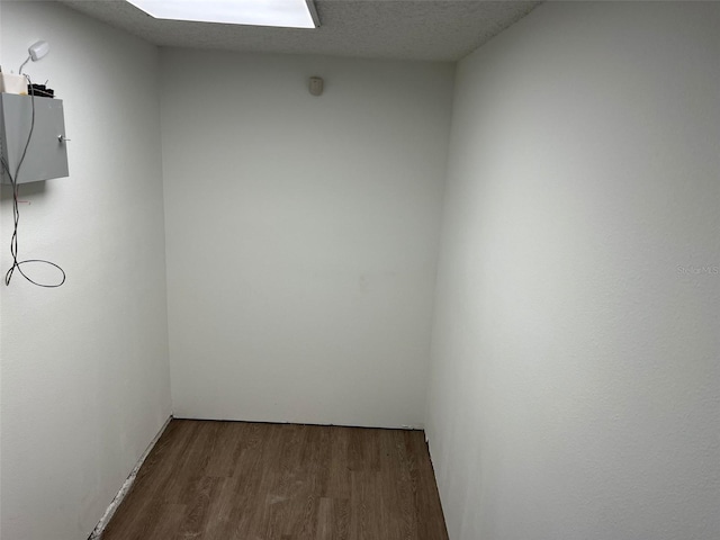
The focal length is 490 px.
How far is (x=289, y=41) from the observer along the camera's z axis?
2.51 m

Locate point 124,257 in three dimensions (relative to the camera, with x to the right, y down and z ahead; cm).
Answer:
(-127, -7, 265)

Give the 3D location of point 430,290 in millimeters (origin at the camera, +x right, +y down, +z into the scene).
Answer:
(473, 140, 3318)

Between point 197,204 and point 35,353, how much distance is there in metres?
1.47

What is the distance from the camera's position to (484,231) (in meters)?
2.21

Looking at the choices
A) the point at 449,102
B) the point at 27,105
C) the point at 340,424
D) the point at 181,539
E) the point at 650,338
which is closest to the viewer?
the point at 650,338

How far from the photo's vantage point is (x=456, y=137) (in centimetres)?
289

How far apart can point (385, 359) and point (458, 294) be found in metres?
1.01

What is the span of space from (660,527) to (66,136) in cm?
235

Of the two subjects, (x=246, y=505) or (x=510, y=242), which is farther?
(x=246, y=505)

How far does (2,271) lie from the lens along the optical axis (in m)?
1.70

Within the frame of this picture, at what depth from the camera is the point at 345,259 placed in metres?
3.27

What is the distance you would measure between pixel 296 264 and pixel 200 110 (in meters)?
1.12

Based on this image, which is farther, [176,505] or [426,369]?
[426,369]

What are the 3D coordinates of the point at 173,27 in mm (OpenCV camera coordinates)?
(-885, -1152, 2344)

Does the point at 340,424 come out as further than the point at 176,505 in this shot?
Yes

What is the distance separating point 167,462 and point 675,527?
2930 millimetres

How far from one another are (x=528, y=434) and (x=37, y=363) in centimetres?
184

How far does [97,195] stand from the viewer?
7.63ft

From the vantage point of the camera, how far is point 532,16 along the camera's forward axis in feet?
5.65

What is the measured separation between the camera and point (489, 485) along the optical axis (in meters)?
1.94

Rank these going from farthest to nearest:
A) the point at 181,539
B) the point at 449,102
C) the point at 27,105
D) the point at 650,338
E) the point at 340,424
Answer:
the point at 340,424
the point at 449,102
the point at 181,539
the point at 27,105
the point at 650,338

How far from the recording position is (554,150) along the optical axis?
1.49 m
